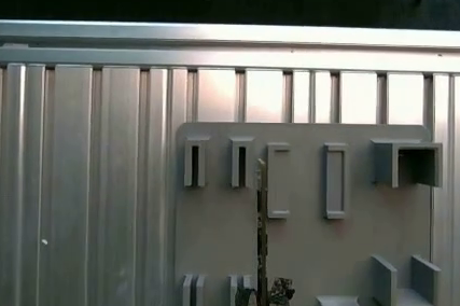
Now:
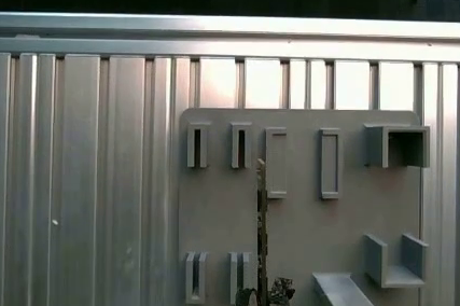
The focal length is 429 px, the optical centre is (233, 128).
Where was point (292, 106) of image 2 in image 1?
[295, 119]
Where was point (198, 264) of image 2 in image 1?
[196, 289]
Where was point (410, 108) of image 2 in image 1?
[420, 122]
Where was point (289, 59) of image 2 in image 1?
[292, 70]
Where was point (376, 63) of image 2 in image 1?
[384, 74]
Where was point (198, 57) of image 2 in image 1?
[196, 68]
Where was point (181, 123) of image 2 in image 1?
[178, 138]
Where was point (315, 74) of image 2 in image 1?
[319, 86]
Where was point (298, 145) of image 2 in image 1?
[302, 162]
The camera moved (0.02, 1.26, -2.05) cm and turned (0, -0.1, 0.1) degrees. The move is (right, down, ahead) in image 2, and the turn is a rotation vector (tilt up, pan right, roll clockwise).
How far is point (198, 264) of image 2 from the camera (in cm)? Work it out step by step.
Match in image 1: (196, 289)
Lens distortion: small
Corrected for the turn = (196, 289) rotated by (0, 0.1, -0.1) degrees = (197, 289)
Parallax in y = 289 − 264 = 25 px
Pixels from centre = 289 − 128 = 161 px
Depth = (focal length × move down − pixels from centre × move ahead) / parallax = (429 × 1.26 − 161 × (-2.05)) / 25 = (540.54 − (-330.05)) / 25 = 870.59 / 25 = 34.8 cm
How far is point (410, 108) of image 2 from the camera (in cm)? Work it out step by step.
Match in image 1: (420, 122)
Lens distortion: small
Corrected for the turn = (420, 122) rotated by (0, 0.1, -0.1) degrees = (421, 122)
Parallax in y = 122 − 108 = 14 px
Pixels from centre = 122 − 128 = -6 px
Depth = (focal length × move down − pixels from centre × move ahead) / parallax = (429 × 1.26 − (-6) × (-2.05)) / 14 = (540.54 − 12.3) / 14 = 528.24 / 14 = 37.7 cm
